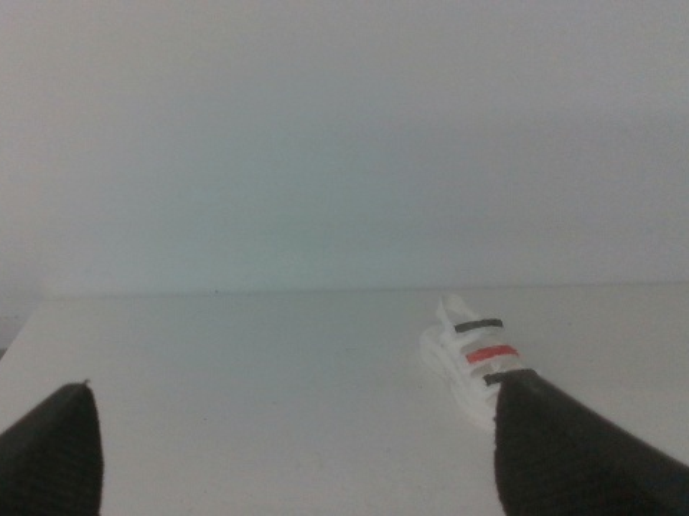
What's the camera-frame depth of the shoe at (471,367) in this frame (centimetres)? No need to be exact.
About 46 centimetres
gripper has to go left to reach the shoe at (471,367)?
No
